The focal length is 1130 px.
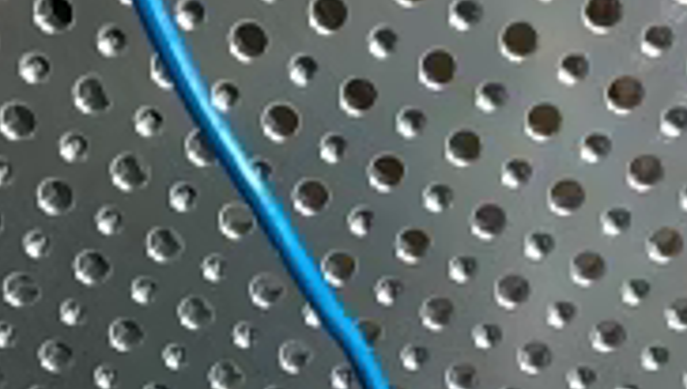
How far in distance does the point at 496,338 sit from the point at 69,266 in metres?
0.11

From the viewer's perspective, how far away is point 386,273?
29.1 centimetres

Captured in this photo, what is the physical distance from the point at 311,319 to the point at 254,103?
0.06 meters

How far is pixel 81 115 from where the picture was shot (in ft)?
0.93

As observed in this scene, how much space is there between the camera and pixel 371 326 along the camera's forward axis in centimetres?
29.9

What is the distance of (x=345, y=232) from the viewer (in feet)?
0.94

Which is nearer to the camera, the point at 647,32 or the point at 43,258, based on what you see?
the point at 647,32

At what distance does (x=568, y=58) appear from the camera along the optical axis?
27.4cm

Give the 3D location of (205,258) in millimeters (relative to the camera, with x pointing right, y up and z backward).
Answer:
(-35, -17, -293)

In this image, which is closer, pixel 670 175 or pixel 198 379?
pixel 670 175

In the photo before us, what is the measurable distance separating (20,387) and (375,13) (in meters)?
0.14

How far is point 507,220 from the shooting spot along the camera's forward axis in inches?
11.15

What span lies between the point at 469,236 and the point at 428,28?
0.05 meters

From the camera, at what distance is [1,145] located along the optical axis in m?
0.29

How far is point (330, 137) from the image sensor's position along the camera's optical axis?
284mm

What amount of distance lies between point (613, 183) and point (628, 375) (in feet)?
0.18

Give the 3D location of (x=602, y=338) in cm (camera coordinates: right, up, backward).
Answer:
(6.9, -3.8, -29.6)

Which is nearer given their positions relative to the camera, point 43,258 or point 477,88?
point 477,88

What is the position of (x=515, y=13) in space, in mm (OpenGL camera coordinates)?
(40, 42, -267)

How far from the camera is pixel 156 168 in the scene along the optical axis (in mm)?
286
